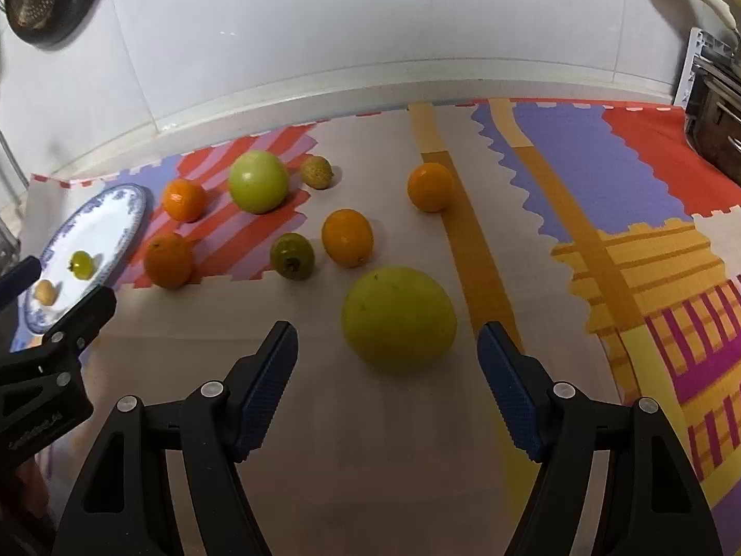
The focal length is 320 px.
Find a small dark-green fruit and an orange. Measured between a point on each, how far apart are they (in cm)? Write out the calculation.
Small dark-green fruit: at (292, 257), depth ≈ 17.8 cm
Orange: at (347, 238), depth ≈ 18.4 cm
Gap across the image ≈ 3.3 cm
Depth gap = 18.4 - 17.8 = 0.6 cm
Total distance = sqrt(gap across the image^2 + depth gap^2) = sqrt(3.3^2 + 0.6^2) = 3.4 cm
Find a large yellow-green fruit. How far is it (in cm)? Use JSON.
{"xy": [398, 318], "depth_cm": 12.3}
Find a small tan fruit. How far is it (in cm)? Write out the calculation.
Pixel: (316, 171)
Edges: (312, 188), (322, 157)
Apparent span = sqrt((322 - 312)^2 + (188 - 157)^2) = 33 px
True span ≈ 2.6 cm
Depth = focal length * true span / apparent span = 320 * 2.6 / 33 = 25.2 cm
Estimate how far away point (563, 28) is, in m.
0.259
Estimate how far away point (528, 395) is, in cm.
7.0
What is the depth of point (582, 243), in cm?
19.2
